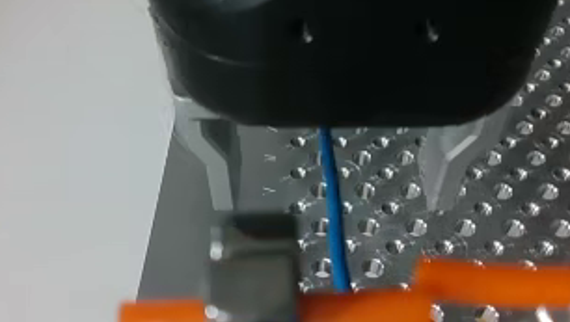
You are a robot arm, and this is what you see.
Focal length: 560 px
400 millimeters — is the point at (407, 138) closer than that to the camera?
yes
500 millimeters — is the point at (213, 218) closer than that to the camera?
yes
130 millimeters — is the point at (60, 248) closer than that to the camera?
no
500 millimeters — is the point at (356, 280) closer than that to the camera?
yes
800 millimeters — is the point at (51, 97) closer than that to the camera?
yes
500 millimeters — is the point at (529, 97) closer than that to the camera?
yes
